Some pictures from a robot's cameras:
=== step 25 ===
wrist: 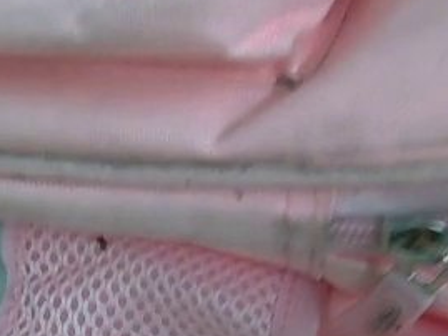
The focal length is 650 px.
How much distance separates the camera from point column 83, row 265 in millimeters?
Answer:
140
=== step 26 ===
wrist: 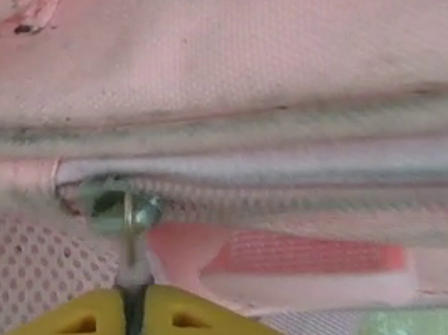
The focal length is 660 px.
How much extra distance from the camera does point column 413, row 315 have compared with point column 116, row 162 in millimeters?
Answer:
118
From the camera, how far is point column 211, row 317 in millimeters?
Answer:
84
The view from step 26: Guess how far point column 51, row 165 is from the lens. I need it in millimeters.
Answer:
95
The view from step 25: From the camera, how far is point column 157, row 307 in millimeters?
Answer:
136
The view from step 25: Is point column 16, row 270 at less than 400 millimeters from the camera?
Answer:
yes
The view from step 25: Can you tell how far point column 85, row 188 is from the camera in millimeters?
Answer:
137
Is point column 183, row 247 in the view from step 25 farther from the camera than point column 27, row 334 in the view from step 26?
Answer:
yes
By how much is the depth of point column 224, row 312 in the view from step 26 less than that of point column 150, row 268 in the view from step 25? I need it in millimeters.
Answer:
52
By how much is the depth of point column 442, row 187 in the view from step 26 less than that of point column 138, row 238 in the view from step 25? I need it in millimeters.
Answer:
54
